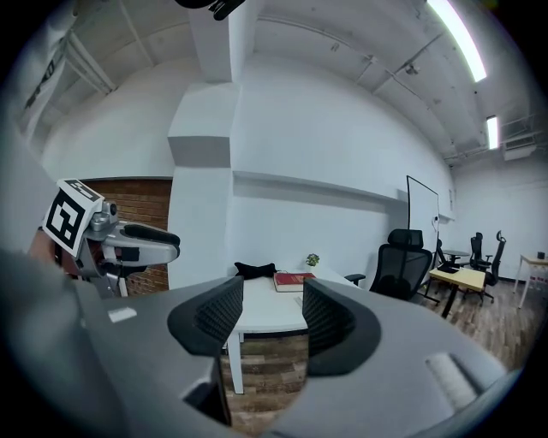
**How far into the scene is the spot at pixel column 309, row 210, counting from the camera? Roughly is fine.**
41 in

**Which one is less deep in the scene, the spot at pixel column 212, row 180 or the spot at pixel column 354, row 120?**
the spot at pixel column 212, row 180

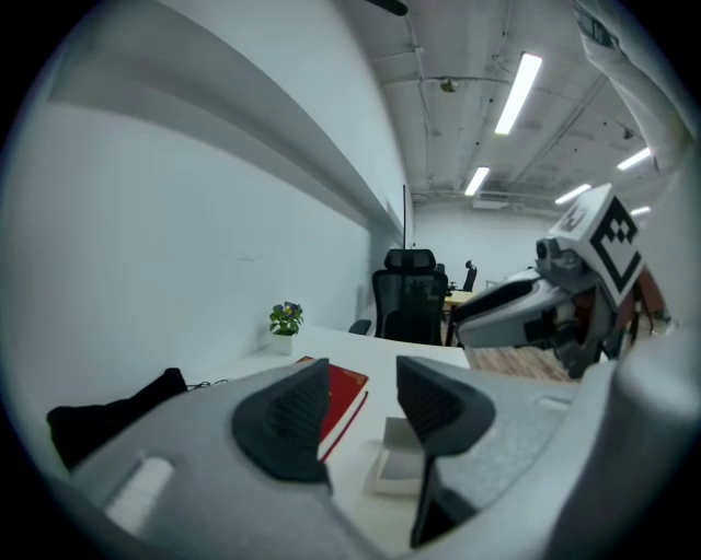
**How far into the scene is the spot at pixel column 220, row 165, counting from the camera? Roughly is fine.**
11 in

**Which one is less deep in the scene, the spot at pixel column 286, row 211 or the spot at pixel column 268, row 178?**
the spot at pixel column 268, row 178

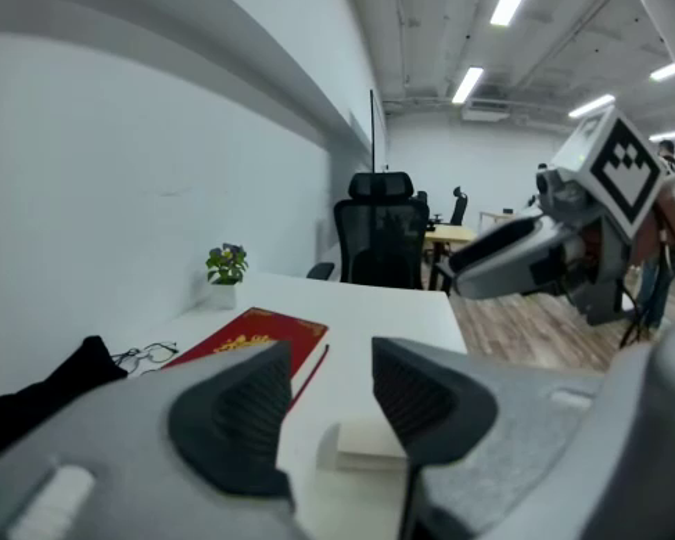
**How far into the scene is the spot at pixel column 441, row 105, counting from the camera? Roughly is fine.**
128 in

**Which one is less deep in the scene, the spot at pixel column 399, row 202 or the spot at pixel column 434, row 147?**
the spot at pixel column 399, row 202

